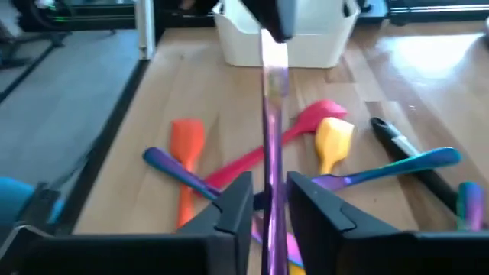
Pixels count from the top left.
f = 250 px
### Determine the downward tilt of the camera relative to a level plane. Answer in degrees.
50

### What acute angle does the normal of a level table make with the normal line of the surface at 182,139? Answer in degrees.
3

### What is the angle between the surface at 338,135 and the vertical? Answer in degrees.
85

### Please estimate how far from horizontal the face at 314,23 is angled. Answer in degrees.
68

